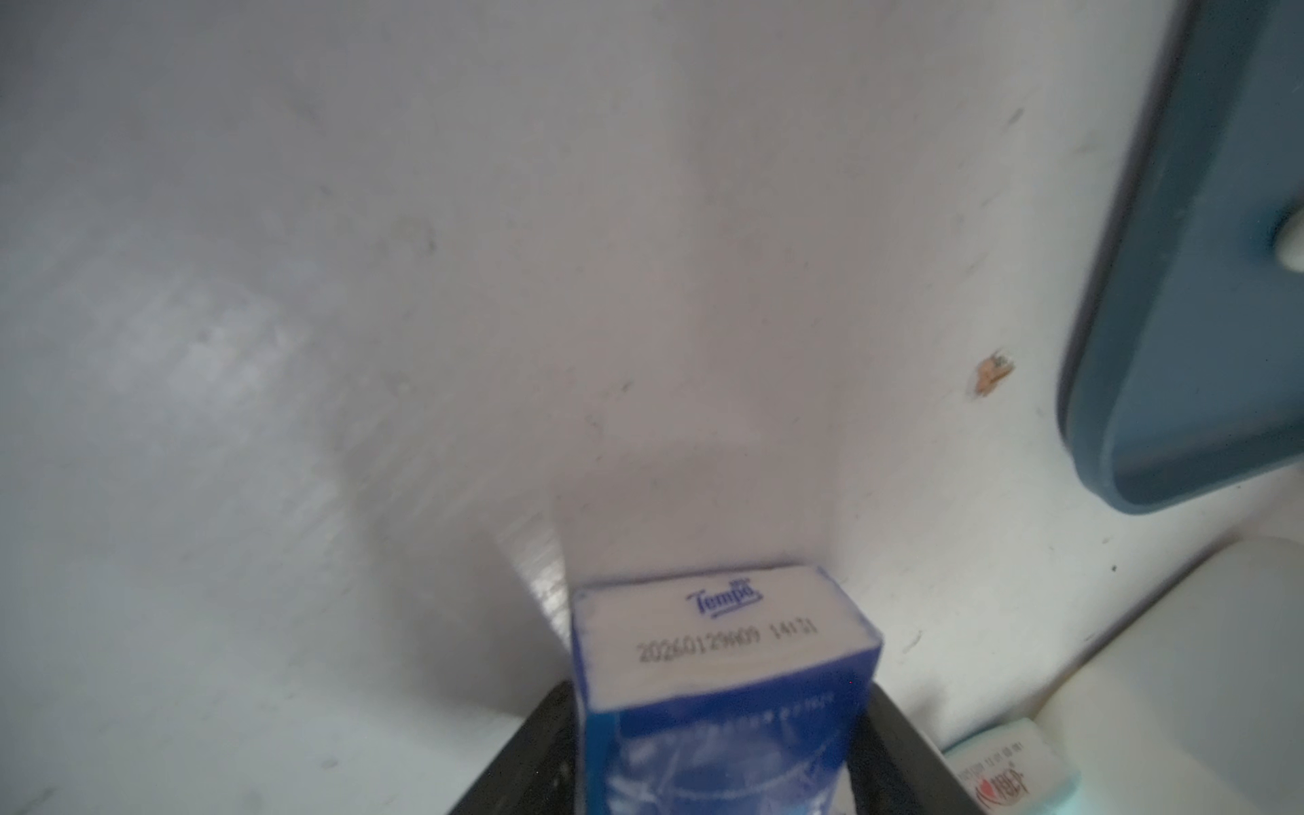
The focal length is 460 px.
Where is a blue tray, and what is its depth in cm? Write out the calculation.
Pixel: (1184, 414)
Endpoints: (1184, 45), (1184, 499)
Size in the image = 499 - 45 = 454 px
True size ≈ 11.2 cm
Depth = focal length · true size / size in the image = 460 · 11.2 / 454 = 11.3 cm
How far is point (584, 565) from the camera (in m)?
0.082
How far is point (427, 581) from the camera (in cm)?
7.3
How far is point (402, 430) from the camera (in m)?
0.064
